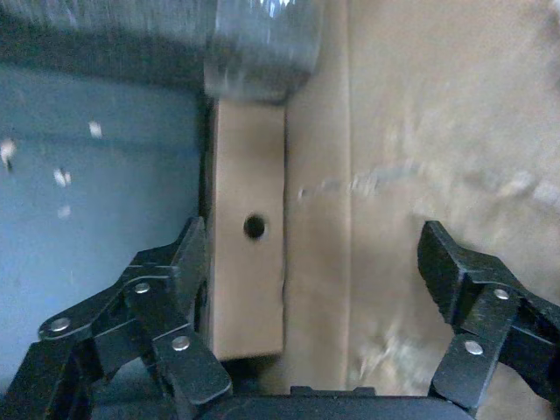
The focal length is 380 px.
depth reading for the spot at (31, 85): 26 cm
further back: the spot at (164, 344) or the spot at (180, 136): the spot at (180, 136)
the spot at (525, 358) camera range: 10 cm
the spot at (124, 261) depth: 29 cm
depth excess of the spot at (88, 110) over the spot at (87, 348): 19 cm
